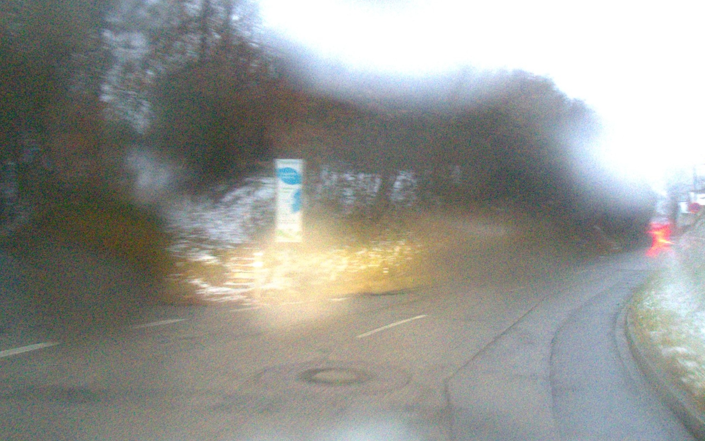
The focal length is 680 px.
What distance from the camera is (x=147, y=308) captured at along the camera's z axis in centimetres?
1301

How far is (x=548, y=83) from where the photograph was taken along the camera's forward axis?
38.4 m

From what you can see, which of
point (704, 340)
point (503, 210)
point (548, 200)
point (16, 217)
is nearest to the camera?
point (704, 340)

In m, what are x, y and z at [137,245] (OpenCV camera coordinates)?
(-5.55, 0.61, 17.73)

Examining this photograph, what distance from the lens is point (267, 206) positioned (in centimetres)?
1997

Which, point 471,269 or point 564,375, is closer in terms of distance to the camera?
point 564,375

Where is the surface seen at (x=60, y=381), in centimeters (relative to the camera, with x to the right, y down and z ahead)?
(-288, 152, 679)

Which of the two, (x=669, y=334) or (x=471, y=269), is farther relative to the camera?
(x=471, y=269)

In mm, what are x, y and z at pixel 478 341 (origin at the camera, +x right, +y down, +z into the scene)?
(1731, 1584, 9329)

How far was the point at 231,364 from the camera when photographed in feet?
25.1

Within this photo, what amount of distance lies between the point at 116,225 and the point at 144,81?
12.8 ft

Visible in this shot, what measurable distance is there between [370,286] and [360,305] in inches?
143

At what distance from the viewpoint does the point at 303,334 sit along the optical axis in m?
9.76

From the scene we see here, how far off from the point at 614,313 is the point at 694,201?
2881 centimetres

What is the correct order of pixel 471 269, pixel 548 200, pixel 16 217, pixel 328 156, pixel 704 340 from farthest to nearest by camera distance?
pixel 548 200, pixel 16 217, pixel 471 269, pixel 328 156, pixel 704 340

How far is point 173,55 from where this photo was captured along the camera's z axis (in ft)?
50.3

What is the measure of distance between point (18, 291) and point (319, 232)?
729cm

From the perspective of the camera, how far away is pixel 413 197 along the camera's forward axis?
81.7ft

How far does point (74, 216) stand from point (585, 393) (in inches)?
836

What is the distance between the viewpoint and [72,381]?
22.3ft

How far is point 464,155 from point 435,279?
6.73 metres

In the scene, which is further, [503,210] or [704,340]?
[503,210]

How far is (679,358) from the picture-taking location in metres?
7.01
